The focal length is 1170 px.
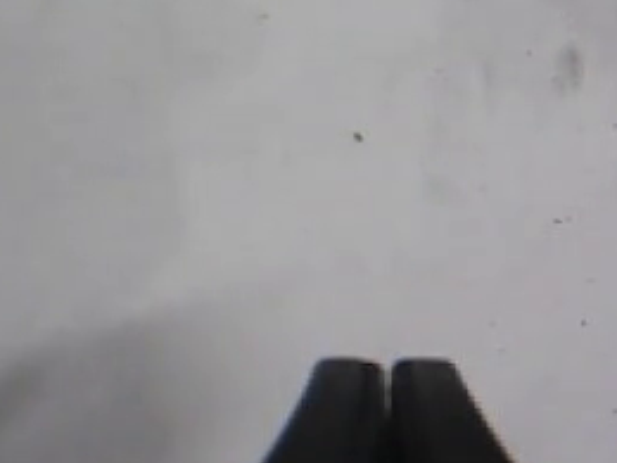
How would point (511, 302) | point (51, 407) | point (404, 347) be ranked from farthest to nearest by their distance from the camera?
point (511, 302) → point (404, 347) → point (51, 407)

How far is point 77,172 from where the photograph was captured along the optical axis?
0.15m

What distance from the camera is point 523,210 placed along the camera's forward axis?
8.83 inches

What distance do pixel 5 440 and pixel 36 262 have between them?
21 mm

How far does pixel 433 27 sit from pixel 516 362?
64mm

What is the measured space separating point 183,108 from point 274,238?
2.5 centimetres

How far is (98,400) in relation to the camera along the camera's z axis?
0.508ft

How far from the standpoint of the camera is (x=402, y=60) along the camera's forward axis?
201 millimetres

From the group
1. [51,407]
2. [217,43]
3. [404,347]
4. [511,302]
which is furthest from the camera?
[511,302]

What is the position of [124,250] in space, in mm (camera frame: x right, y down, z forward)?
(-24, 2, 158)

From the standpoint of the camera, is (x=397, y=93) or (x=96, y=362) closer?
(x=96, y=362)

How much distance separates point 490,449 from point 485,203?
0.401 ft

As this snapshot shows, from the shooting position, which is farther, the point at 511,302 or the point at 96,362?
the point at 511,302

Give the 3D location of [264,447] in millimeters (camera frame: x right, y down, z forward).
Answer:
(-6, 31, 174)

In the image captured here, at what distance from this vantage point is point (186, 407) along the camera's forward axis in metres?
0.17

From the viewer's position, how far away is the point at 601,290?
0.795ft

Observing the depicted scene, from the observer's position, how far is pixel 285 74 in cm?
18.1

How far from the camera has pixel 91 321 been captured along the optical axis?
15.5cm

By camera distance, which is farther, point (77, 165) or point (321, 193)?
point (321, 193)

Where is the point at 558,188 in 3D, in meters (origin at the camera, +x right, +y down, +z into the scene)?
(0.050, -0.009, 0.233)

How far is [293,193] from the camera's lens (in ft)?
0.59

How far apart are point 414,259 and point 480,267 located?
19 mm
